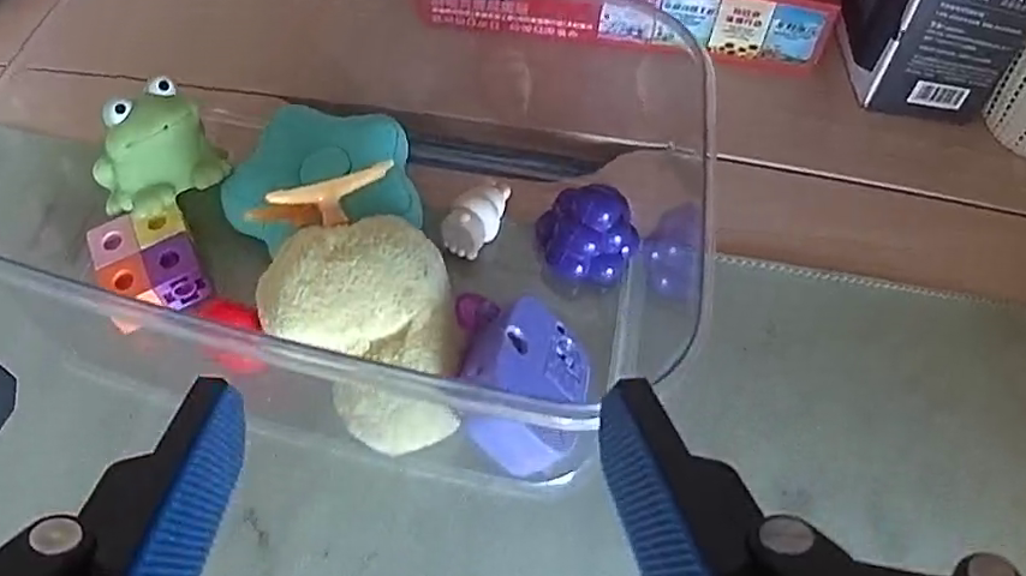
- Should a gripper that must stay clear of the purple toy located at (x=586, y=239) avoid moving right from the yellow plush, as seen by the camera?
- Yes.
- Sweeping your eyes across the image from right to left, which do you reach first, the yellow plush or the green toy located at (x=153, y=157)?
- The yellow plush.
- If the teal toy located at (x=306, y=147) were pulled directly toward the purple toy located at (x=586, y=239), would it move to the left or right in the image?
- Right.
